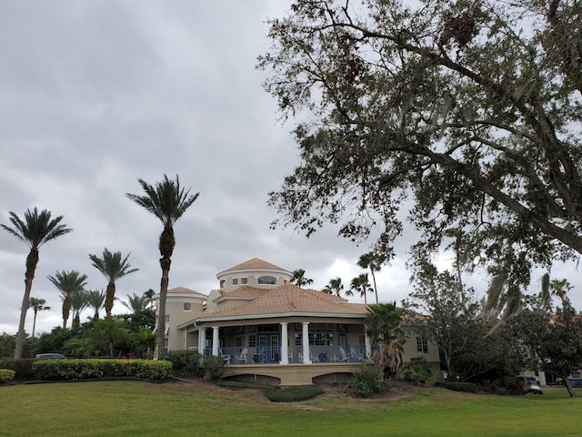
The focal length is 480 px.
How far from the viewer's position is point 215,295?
121 feet

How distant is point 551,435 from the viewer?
14664 millimetres

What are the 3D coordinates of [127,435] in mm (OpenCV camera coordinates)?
(-4844, 6437, 14336)

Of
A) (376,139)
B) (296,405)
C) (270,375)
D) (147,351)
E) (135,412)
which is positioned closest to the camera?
(376,139)

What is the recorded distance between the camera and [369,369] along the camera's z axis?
25.6 meters

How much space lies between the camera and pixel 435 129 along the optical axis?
439 inches

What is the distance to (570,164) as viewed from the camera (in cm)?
987

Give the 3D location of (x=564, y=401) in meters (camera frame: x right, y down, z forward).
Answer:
(15.38, 10.31, 27.19)

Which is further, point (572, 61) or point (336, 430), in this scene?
point (336, 430)

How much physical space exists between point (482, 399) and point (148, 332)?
22660 millimetres

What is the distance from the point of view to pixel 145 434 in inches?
570

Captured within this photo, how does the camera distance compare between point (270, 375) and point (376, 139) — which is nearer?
point (376, 139)

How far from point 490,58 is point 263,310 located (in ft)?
69.5

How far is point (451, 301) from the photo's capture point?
3184 centimetres

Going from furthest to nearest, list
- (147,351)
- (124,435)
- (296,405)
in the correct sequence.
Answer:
(147,351) > (296,405) > (124,435)

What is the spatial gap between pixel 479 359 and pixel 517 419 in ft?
40.0

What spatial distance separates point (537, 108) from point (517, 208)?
2107 millimetres

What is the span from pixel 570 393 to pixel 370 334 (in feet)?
51.6

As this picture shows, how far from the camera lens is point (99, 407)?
1855 centimetres

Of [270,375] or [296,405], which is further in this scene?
[270,375]

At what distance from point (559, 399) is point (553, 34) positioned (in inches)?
1138

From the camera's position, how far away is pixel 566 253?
12719mm

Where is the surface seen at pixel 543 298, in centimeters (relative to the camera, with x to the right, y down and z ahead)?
(756, 238, 1447)
